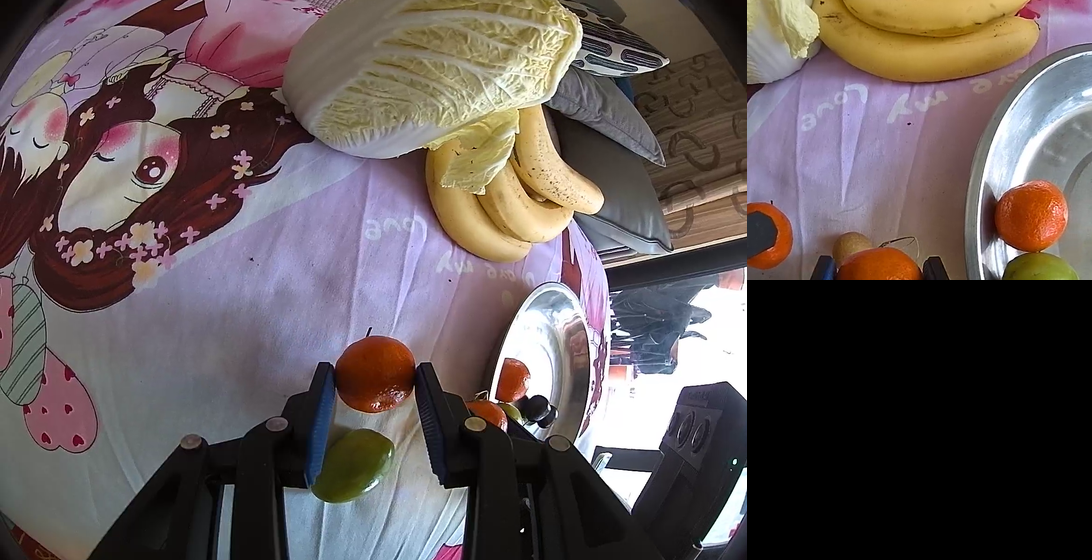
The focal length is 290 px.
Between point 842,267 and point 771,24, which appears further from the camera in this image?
point 771,24

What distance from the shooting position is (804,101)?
21.9cm

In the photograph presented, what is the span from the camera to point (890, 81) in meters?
0.219

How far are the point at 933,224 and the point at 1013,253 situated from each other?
0.172ft

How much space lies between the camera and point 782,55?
0.194 m

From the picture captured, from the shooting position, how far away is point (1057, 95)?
0.179 meters

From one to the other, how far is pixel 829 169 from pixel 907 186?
0.186 feet

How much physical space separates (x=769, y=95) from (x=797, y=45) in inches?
3.76

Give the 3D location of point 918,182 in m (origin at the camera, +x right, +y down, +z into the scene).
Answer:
(0.000, 0.026, 0.183)

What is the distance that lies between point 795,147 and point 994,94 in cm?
15.1

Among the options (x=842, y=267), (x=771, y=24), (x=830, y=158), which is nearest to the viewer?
(x=842, y=267)

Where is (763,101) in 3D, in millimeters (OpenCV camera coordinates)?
(-136, -39, 230)

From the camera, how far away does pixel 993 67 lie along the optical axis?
0.208 metres

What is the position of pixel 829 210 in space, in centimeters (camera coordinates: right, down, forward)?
(-5.9, 4.6, 18.1)

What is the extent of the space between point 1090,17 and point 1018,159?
6.95 inches

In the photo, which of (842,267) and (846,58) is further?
(846,58)

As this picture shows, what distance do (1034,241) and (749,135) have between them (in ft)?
0.743

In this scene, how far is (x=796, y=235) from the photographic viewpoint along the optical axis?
176 millimetres

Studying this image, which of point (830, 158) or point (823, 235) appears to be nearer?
point (823, 235)

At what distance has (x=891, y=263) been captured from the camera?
0.109m

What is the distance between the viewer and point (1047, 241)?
0.132 m

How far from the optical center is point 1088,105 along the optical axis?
18.5cm

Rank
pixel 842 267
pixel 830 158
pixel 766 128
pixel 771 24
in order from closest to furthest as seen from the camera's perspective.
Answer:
pixel 842 267
pixel 771 24
pixel 830 158
pixel 766 128
